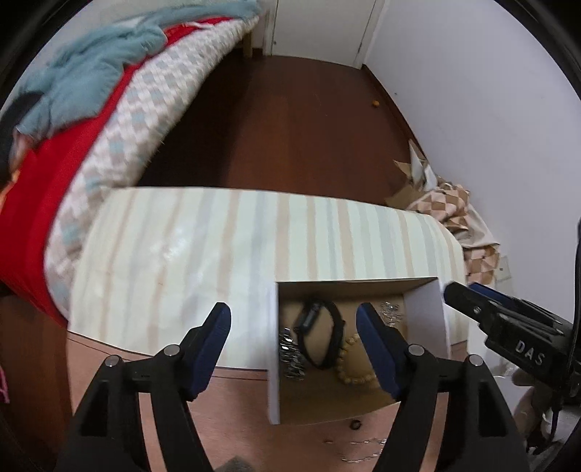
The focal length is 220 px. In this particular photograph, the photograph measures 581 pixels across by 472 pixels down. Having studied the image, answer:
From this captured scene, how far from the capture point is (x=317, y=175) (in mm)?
894

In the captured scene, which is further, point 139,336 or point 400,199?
point 400,199

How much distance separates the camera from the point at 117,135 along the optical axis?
281 mm

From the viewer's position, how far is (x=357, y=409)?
5.90 inches

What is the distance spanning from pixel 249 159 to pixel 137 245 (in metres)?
0.737

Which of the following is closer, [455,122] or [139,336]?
[139,336]

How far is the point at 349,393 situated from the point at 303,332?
95 millimetres

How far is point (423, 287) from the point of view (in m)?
0.218

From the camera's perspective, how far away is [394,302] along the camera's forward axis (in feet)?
0.822

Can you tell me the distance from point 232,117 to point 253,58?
1.019m

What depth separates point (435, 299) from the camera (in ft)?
0.644

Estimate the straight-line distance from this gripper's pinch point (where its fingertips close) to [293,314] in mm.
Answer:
106

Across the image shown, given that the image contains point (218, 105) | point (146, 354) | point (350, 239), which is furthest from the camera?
point (218, 105)

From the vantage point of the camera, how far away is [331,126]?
41.43 inches

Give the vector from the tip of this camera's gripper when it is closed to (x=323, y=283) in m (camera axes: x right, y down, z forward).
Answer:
(0.026, -0.004, 0.052)

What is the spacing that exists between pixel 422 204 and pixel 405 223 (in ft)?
1.346

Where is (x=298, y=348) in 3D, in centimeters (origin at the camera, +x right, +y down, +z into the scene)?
(0.6, 10.3, 20.8)

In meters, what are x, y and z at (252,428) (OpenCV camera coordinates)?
(-0.042, 0.194, 0.174)

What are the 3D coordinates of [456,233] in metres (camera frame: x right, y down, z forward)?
(0.525, -0.041, 0.571)

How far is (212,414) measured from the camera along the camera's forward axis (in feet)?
0.572

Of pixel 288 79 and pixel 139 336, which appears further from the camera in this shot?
pixel 288 79

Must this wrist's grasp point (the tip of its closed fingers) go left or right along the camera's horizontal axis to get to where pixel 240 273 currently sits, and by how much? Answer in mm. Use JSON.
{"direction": "left", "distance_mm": 57}

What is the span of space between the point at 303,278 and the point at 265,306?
54mm

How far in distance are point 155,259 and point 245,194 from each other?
5.62 inches

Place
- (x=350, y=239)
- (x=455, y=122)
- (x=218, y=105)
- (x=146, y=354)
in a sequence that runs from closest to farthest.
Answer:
1. (x=146, y=354)
2. (x=350, y=239)
3. (x=455, y=122)
4. (x=218, y=105)

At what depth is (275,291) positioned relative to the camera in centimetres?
17.1

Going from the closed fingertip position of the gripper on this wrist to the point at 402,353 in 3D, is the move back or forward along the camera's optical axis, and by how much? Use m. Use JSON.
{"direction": "back", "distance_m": 0.058}
